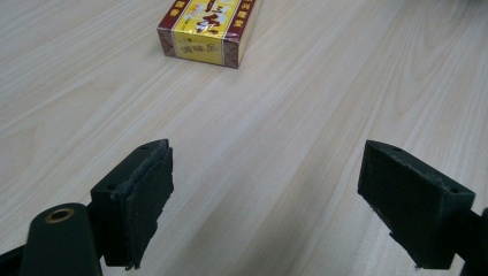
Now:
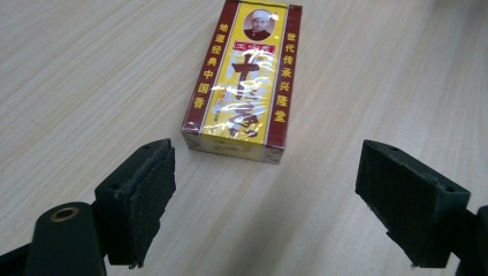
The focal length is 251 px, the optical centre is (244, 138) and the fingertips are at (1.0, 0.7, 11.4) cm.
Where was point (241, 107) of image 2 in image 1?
[208, 15]
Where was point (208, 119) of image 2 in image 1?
[180, 22]
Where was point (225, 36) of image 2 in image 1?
out of view
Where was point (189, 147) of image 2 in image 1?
[164, 53]
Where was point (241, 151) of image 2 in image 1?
[205, 51]
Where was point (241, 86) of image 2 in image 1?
[210, 5]
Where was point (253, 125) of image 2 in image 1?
[216, 27]
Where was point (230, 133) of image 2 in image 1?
[197, 31]
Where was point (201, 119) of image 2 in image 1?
[175, 21]
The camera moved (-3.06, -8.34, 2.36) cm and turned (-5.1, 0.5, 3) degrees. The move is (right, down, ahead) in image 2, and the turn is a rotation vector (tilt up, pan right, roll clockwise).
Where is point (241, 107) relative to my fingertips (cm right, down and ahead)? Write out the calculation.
Same point in image 1: (208, 15)
Lens distortion: small
Without the rotation = (208, 15) rotated by (5.1, -0.5, -3) degrees = (197, -12)
Parallax in y = -12 - 107 = -119 px
Pixels from centre = -12 - 138 = -150 px
Depth = (focal length · move down - pixels from centre · move ahead) / parallax = (251 · (-8.34) - (-150) · 2.36) / (-119) = (-2093.34 - (-354)) / (-119) = -1739.34 / (-119) = 14.6 cm
Right of the camera = (x - centre x) · depth / focal length = (241 - 244) · 14.6 / 251 = -0.2 cm
Down from the camera = (y - centre y) · depth / focal length = (107 - 138) · 14.6 / 251 = -1.8 cm
Offset = (right, down, depth) - fingertips = (-0.2, -1.8, 14.6) - (1.0, 0.7, 11.4) = (-1.2, -2.5, 3.2) cm
Between the fingers? no
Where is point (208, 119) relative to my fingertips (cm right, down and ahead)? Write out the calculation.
Same point in image 1: (180, 22)
Lens distortion: small
Without the rotation = (180, 22) rotated by (5.1, -0.5, -3) degrees = (168, -3)
Parallax in y = -3 - 119 = -122 px
Pixels from centre = -3 - 138 = -141 px
Depth = (focal length · move down - pixels from centre · move ahead) / parallax = (251 · (-8.34) - (-141) · 2.36) / (-122) = (-2093.34 - (-332.76)) / (-122) = -1760.58 / (-122) = 14.4 cm
Right of the camera = (x - centre x) · depth / focal length = (208 - 244) · 14.4 / 251 = -2.1 cm
Down from the camera = (y - centre y) · depth / focal length = (119 - 138) · 14.4 / 251 = -1.1 cm
Offset = (right, down, depth) - fingertips = (-2.1, -1.1, 14.4) - (1.0, 0.7, 11.4) = (-3.1, -1.8, 3.0) cm
Between the fingers? no
